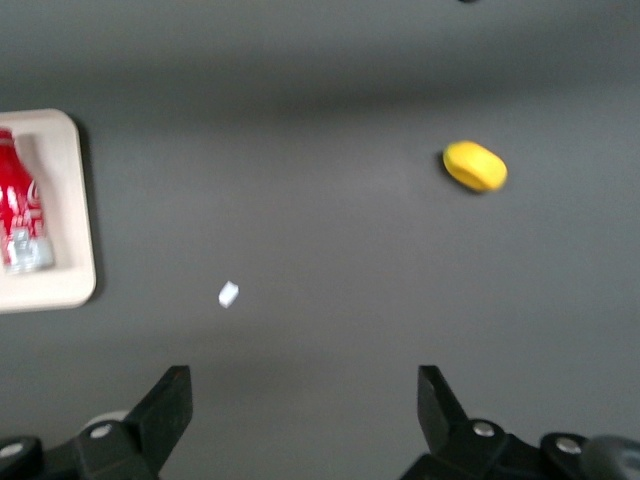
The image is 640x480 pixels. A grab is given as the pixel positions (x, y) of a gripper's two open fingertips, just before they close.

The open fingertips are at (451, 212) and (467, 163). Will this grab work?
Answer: No

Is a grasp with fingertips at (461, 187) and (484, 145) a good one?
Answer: Yes

